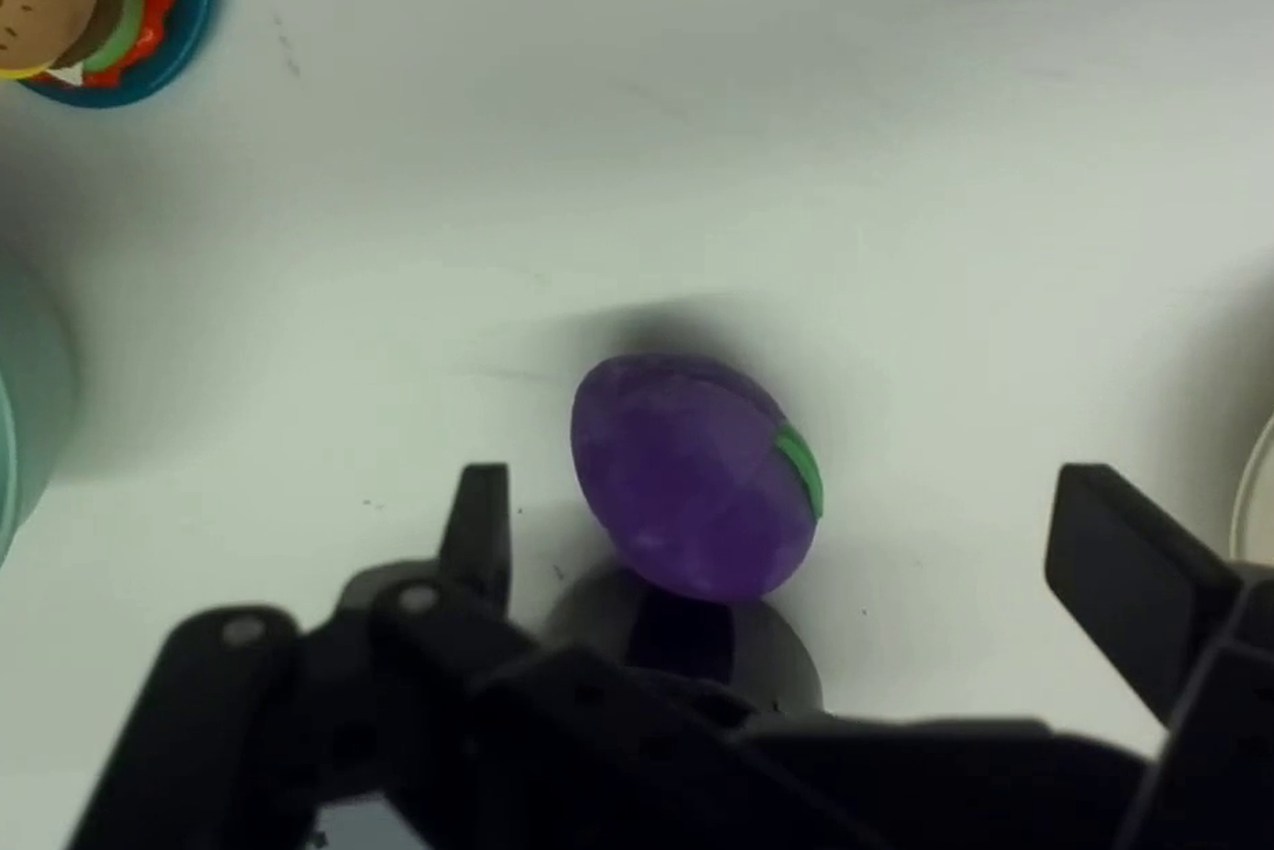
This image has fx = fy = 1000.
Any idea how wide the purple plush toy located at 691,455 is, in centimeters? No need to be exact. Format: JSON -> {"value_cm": 7}
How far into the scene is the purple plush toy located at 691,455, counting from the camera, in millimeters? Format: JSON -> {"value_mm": 296}
